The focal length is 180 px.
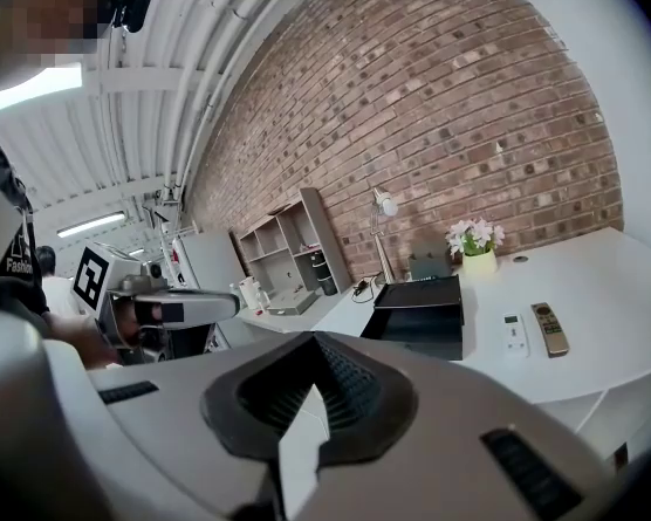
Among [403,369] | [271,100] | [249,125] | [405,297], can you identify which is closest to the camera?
[403,369]

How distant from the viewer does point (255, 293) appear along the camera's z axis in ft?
4.008

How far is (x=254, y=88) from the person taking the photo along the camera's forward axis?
0.924 meters

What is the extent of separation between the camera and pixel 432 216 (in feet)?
2.221

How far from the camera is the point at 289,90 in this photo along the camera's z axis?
0.793 metres

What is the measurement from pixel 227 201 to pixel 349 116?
1.547 metres

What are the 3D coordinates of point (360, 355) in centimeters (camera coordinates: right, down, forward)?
(1.7, 4.6, 8.2)

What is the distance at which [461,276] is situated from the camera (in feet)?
1.920

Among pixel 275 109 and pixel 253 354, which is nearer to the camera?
pixel 253 354

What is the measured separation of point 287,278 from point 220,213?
1280 mm

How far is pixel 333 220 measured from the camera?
99.0 centimetres

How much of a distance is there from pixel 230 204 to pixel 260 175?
69.1cm

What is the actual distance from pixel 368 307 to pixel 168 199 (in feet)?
11.538

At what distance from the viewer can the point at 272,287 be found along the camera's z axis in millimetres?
1619

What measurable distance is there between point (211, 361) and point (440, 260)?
737 mm

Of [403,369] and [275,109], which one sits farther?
[275,109]

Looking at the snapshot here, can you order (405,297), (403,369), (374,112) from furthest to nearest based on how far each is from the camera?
(374,112)
(405,297)
(403,369)

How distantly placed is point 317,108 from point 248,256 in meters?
1.257

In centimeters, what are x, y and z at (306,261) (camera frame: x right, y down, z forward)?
(-12.3, 0.8, 112.5)

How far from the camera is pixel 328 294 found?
0.999 meters

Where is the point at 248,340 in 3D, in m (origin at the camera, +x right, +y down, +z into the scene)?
(-0.801, 0.858, 1.708)

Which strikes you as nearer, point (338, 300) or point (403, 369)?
point (403, 369)

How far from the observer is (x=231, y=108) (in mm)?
1147
